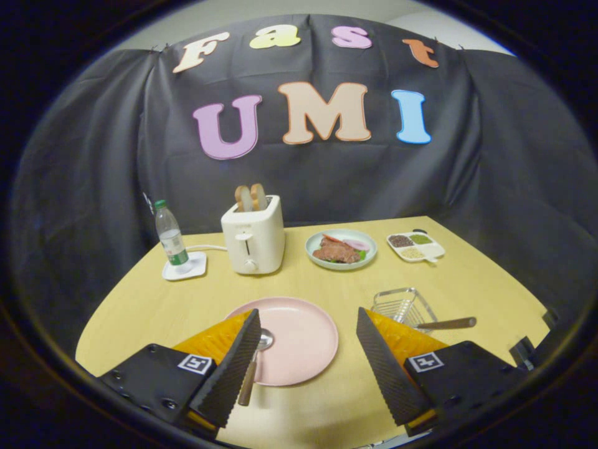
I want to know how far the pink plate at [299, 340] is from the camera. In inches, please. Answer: 11.4 inches
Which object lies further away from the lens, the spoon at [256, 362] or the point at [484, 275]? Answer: the point at [484, 275]
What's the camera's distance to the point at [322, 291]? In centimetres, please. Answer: 42.2 centimetres
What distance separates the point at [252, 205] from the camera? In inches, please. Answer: 20.0 inches
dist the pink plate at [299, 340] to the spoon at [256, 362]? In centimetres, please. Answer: 8.6 centimetres
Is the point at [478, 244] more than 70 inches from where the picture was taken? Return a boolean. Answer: false
